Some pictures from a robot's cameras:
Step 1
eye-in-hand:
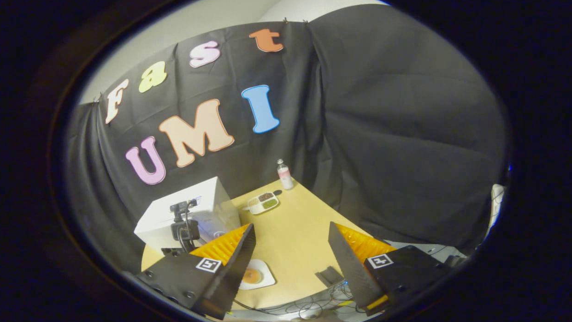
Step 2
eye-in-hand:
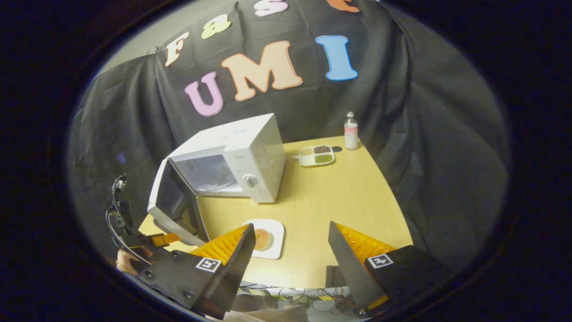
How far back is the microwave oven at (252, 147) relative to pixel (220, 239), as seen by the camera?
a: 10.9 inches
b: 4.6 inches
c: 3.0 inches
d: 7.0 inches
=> a: 10.9 inches
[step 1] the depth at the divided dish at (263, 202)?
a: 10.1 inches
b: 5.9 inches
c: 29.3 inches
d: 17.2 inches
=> c: 29.3 inches
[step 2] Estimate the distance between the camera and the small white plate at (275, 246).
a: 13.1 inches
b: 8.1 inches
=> a: 13.1 inches
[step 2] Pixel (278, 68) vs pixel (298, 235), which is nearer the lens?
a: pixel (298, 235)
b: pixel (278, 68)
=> a: pixel (298, 235)
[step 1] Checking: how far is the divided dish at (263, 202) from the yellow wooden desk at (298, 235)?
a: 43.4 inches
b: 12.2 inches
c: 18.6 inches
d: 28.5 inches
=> b: 12.2 inches
